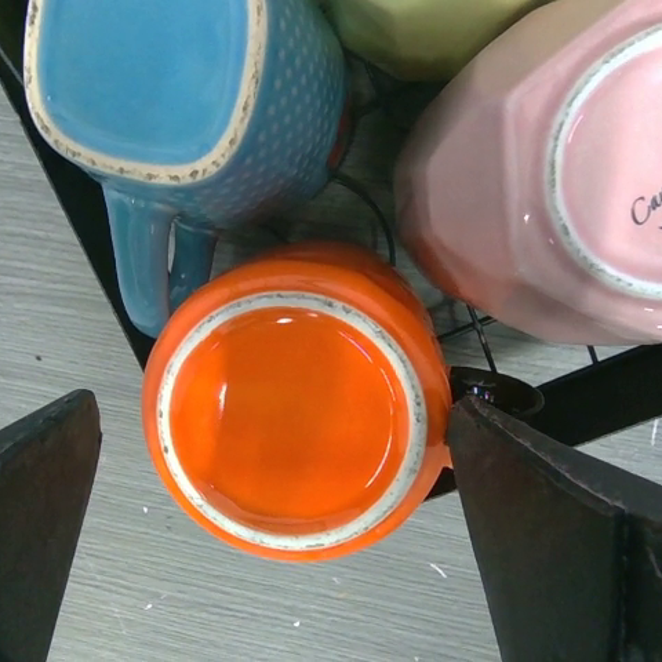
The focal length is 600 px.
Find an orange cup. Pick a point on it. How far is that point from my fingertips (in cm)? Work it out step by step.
Where the fingertips would meet: at (271, 411), depth ≈ 14.9 cm
Orange cup: at (297, 403), depth ≈ 15.4 cm
Forward = object depth − fingertip depth = 15.4 − 14.9 = 0.5 cm
Right of the fingertips ≈ 0.6 cm
Down from the fingertips ≈ -0.1 cm
Straight-line distance = √(forward² + right² + down²) = √(0.5² + 0.6² + (-0.1)²) = 0.8 cm
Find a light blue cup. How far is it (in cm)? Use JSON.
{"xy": [186, 90], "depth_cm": 11.9}
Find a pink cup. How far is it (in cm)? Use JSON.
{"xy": [621, 166], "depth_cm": 10.3}
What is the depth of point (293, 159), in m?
0.148
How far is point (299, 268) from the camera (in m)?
0.147
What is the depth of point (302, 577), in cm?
29.3
